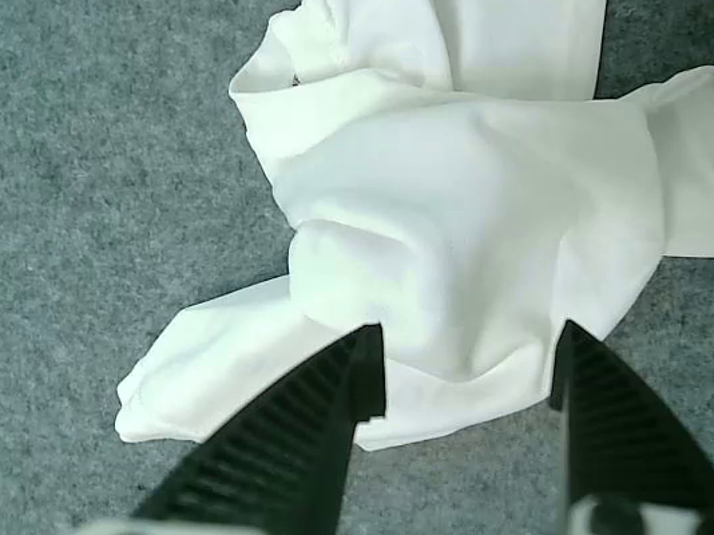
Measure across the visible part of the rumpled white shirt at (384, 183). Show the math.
Real span: about 18.6 cm
Endpoints: (287, 11), (512, 412)
Span in pixels = sqrt((512 - 287)^2 + (412 - 11)^2) = 460 px
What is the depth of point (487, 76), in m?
0.246
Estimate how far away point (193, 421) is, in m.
0.251
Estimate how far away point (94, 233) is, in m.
0.301
